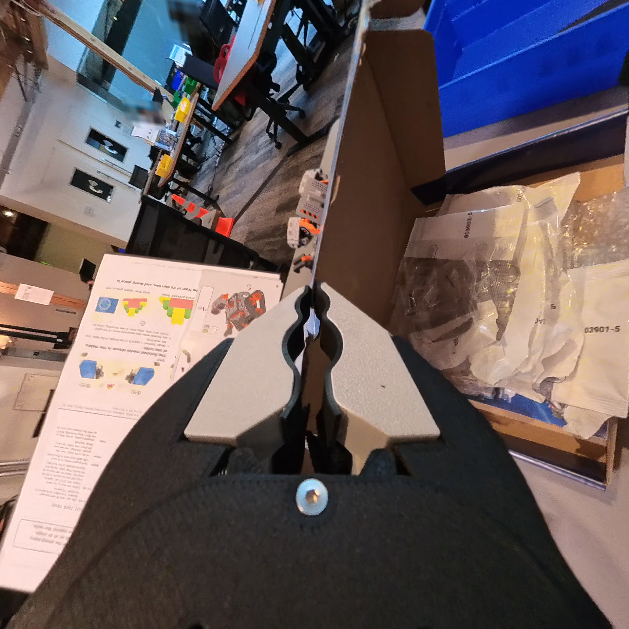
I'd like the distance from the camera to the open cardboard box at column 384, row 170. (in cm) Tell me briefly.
Depth: 25.8 cm.
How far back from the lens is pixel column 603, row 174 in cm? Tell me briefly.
Its depth is about 27.7 cm.
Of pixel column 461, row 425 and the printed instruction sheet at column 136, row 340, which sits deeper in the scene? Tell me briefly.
The printed instruction sheet at column 136, row 340 is farther.
